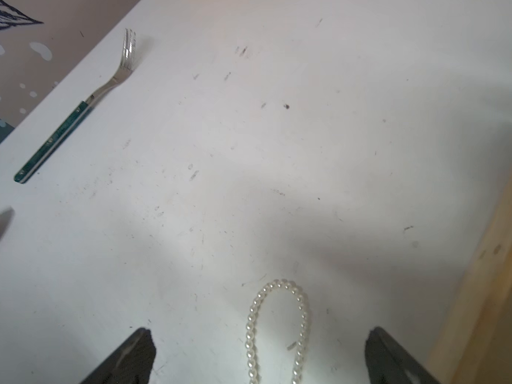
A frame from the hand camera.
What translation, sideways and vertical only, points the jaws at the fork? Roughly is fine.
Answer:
Left by 22 cm, up by 4 cm.
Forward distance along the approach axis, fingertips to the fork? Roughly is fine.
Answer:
25 cm.
